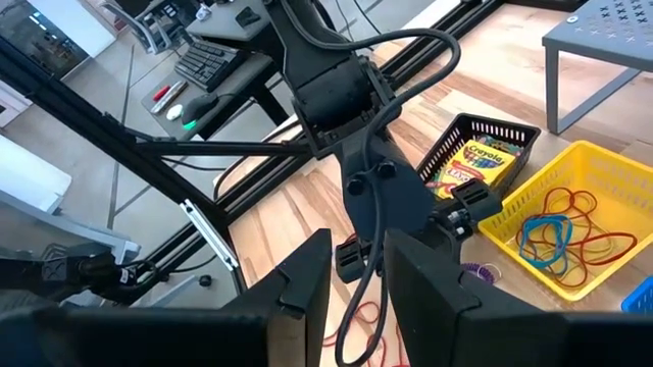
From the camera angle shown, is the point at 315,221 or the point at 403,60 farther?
the point at 403,60

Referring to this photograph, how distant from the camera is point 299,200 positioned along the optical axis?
0.618 m

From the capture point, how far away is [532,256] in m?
0.367

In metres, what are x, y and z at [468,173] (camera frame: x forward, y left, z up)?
(0.432, -0.185, 0.014)

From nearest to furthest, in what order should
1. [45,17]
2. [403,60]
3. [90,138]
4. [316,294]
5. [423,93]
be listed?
[316,294], [90,138], [423,93], [403,60], [45,17]

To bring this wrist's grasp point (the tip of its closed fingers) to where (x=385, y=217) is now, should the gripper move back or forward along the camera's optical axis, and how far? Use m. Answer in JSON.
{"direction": "forward", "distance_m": 0.130}

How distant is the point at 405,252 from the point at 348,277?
0.273 metres

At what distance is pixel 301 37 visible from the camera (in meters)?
0.285

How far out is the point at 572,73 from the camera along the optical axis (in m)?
0.490

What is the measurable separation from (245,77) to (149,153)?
0.469 m

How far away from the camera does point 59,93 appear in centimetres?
44.3

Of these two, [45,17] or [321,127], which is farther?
[45,17]

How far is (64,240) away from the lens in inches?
55.09

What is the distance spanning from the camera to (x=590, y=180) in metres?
0.377

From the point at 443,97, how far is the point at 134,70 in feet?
16.351

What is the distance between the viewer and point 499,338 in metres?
0.047

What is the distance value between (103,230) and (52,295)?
1126 mm

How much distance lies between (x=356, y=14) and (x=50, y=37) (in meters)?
4.387

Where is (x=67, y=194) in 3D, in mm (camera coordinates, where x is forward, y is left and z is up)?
(3835, 3028, -110)

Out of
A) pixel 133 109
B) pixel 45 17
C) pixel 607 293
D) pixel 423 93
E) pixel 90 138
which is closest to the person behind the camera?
pixel 607 293

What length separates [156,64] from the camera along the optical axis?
13.765 feet

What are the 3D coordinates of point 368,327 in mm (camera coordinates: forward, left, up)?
(416, -52, -180)

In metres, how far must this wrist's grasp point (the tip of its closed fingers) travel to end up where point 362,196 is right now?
0.128

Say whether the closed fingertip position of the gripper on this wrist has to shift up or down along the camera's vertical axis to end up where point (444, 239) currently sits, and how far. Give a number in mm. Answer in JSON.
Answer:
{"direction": "down", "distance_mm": 27}

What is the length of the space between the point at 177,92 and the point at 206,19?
1.014 ft

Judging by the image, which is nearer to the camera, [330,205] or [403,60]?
[330,205]

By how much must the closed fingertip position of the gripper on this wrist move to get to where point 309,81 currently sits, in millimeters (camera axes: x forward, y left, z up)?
(176, 26, 108)
